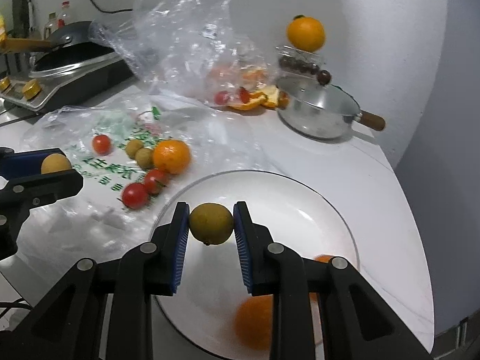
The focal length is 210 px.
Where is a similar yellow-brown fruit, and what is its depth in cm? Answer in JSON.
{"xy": [211, 224], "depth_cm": 10.6}
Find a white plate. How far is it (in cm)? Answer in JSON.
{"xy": [286, 202], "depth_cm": 20.4}
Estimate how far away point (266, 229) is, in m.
0.093
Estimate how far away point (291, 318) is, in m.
0.043
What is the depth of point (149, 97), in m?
0.300
